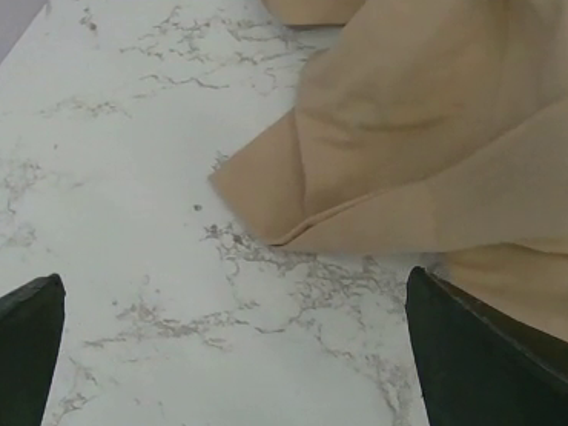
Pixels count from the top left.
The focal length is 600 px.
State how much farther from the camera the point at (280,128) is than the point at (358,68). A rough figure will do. Approximately 6 centimeters.
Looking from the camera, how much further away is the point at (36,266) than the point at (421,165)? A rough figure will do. 7 centimeters farther.
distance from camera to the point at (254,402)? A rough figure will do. Looks like 33 centimeters.
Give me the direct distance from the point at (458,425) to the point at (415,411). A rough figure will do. Roughly 19 centimeters.
